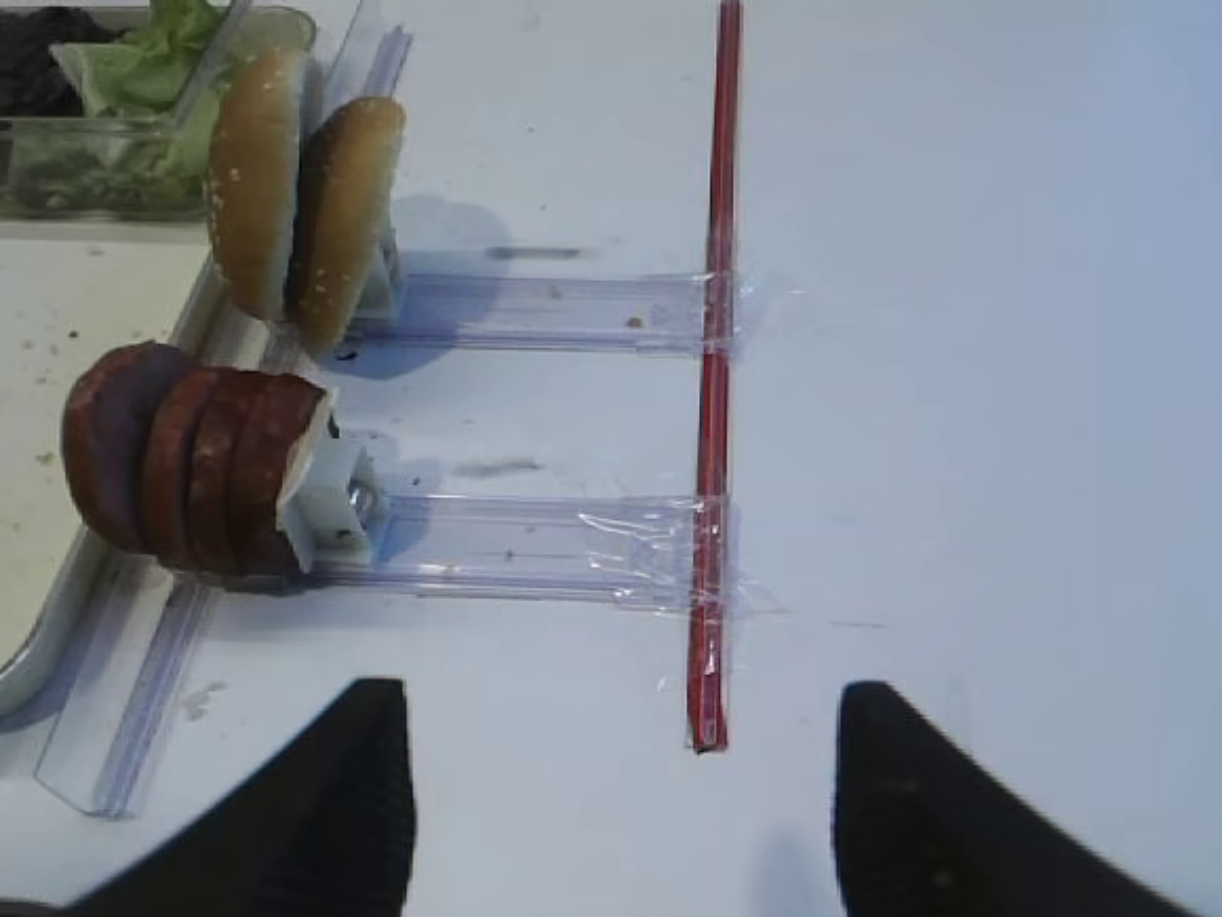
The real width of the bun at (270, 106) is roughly 1.1 inches.
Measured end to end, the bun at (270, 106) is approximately 3.1 inches.
